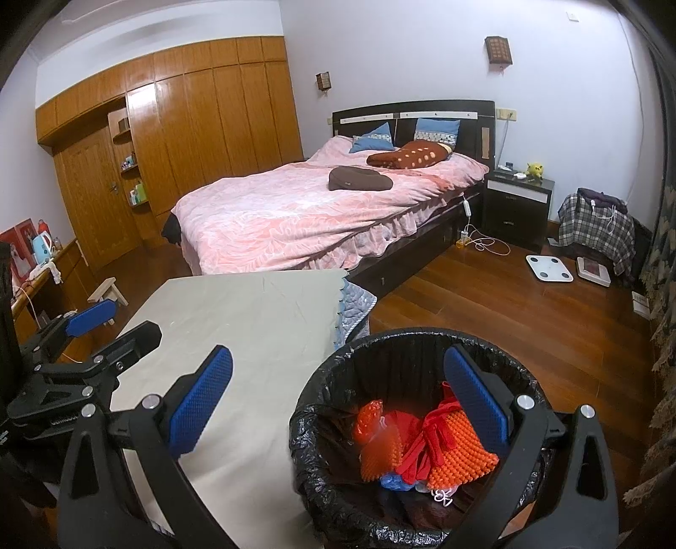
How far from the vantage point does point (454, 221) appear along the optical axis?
1526mm

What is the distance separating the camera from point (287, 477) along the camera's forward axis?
23.7 cm

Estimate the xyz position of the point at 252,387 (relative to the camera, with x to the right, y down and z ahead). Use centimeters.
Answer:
(-13.4, 17.2, 36.2)

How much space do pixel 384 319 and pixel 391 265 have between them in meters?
0.25

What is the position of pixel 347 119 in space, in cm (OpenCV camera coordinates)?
(10.1, -179.7, 255.4)

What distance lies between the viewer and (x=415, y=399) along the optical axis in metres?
0.40

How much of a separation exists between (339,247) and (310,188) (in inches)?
20.43

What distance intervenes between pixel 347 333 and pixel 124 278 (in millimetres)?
2741

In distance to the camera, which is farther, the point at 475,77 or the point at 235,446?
the point at 475,77

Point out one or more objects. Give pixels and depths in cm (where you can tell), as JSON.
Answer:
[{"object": "pink cover", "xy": [304, 210], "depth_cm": 98.9}, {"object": "dark nightstand", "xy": [517, 202], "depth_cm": 137.1}, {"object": "small stool", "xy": [107, 291]}, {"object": "white scale", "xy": [549, 268], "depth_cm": 122.2}, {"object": "beige cloth", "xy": [262, 312], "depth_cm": 51.7}, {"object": "black liner", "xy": [320, 405], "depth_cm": 29.3}]

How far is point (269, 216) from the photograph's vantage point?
0.96 m

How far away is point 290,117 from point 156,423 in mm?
3967

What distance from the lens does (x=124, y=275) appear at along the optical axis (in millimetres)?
2146

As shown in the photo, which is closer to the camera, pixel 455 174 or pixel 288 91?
pixel 455 174

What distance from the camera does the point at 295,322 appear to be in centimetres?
48.2

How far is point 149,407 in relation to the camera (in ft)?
0.20

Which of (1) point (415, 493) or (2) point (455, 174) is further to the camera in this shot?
(2) point (455, 174)

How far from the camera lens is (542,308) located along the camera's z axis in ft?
3.29
